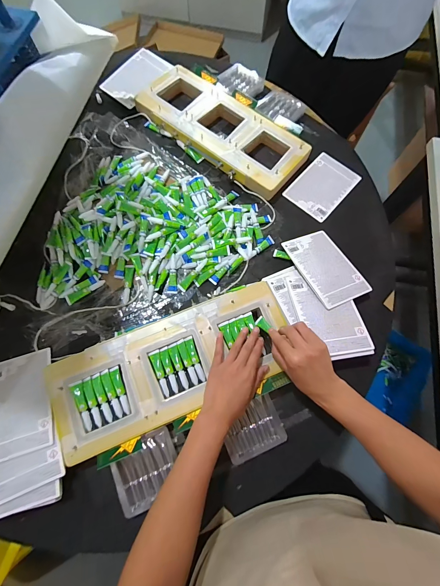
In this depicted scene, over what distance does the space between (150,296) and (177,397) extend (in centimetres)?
20.6

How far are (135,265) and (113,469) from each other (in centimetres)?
36.2

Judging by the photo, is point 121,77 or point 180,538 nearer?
point 180,538

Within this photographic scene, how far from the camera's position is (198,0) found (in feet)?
5.931

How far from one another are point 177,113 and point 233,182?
22.0 centimetres

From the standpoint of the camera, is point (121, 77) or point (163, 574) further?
point (121, 77)

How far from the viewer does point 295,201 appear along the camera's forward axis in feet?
2.120

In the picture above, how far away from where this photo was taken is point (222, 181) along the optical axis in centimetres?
66.2

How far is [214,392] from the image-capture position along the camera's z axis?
43.3 centimetres

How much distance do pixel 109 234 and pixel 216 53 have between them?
1.864 m

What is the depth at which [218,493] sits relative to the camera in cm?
45.7

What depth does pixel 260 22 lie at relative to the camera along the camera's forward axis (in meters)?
1.899

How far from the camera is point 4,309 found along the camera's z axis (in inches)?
21.65

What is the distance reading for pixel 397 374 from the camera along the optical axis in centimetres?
124.4

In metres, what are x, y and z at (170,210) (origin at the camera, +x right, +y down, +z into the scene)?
(-0.107, -0.177, 0.597)

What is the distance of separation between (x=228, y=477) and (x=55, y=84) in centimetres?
74.1

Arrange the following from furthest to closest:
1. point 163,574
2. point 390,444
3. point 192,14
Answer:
point 192,14, point 390,444, point 163,574

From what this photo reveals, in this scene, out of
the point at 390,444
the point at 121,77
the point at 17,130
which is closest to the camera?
the point at 390,444

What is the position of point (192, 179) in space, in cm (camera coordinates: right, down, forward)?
(-6.2, -26.1, 64.1)

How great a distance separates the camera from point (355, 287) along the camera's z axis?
1.804 ft

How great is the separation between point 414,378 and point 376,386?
188 mm

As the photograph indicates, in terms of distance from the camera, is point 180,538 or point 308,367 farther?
point 308,367

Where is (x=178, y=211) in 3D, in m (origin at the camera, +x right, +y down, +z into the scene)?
(-0.088, -0.173, 0.596)
